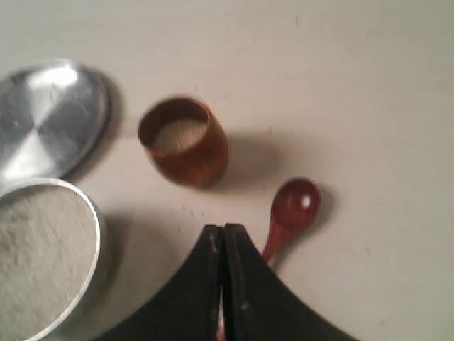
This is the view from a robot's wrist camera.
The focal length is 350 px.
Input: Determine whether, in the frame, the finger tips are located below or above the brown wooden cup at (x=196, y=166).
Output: Below
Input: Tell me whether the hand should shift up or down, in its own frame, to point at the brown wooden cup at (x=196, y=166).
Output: Down
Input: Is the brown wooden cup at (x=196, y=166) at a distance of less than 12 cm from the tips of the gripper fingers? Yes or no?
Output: No
